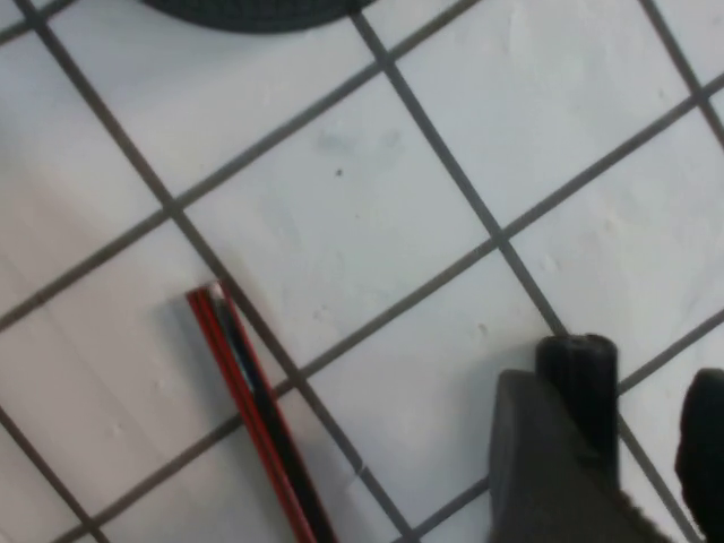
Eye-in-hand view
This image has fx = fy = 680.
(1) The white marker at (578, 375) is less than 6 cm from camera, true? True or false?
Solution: false
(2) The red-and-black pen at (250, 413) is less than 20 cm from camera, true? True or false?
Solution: true
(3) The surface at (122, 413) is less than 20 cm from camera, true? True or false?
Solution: true
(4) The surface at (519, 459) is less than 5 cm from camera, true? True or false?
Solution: false
